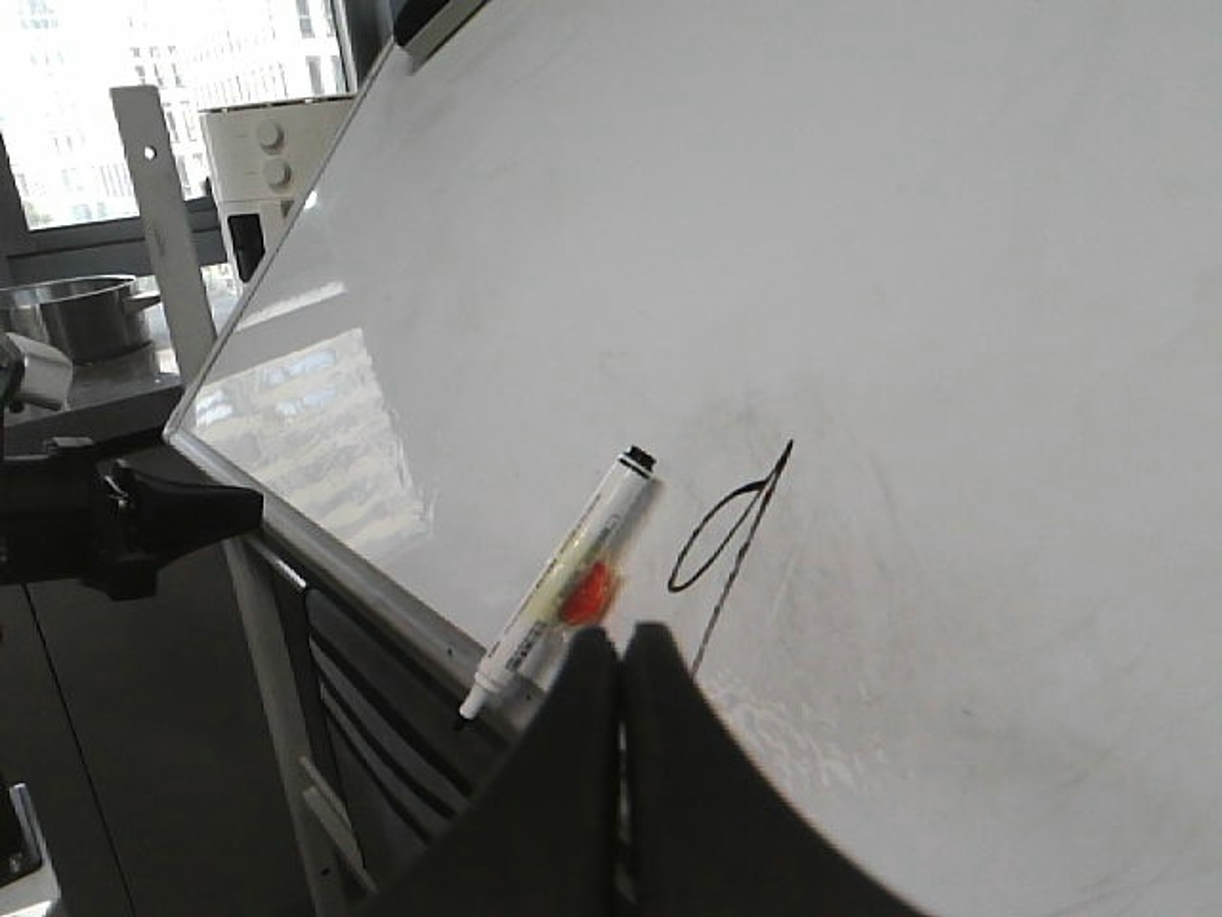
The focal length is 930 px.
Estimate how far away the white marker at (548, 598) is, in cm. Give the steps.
Physical size ~ 13.1 cm
Opposite edges: (467, 719), (647, 454)
Size in the image = sqrt((647 - 467)**2 + (719 - 454)**2) = 320 px
Distance from the camera = focal length * physical size / size in the image = 930 * 13.1 / 320 = 38.1 cm
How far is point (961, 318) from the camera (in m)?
0.33
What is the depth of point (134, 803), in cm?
110.4
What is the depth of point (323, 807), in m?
1.00
